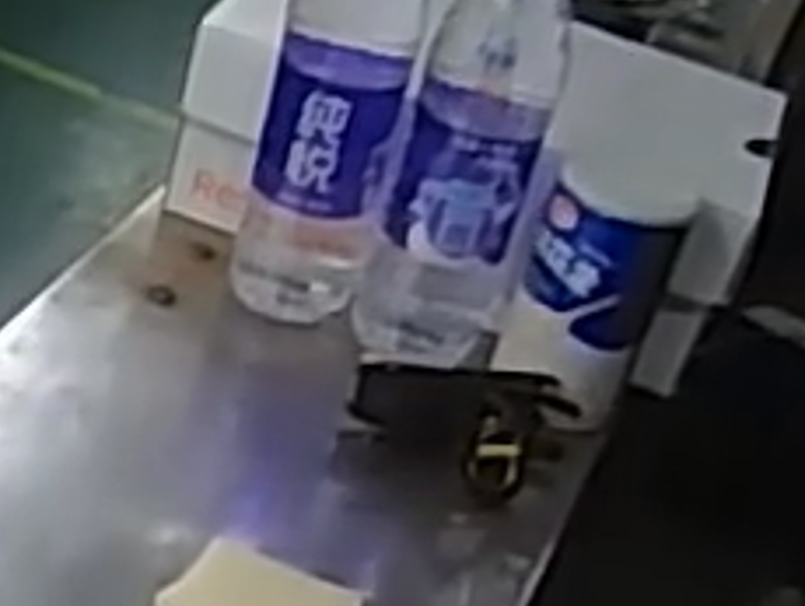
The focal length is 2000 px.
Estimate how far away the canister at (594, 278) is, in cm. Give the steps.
Edge pixels: (664, 175), (566, 426)
Actual size ≈ 12.5 cm
Size in pixels = sqrt((664 - 566)^2 + (426 - 175)^2) = 269 px
Depth = focal length * actual size / size in pixels = 2000 * 12.5 / 269 = 92.9 cm
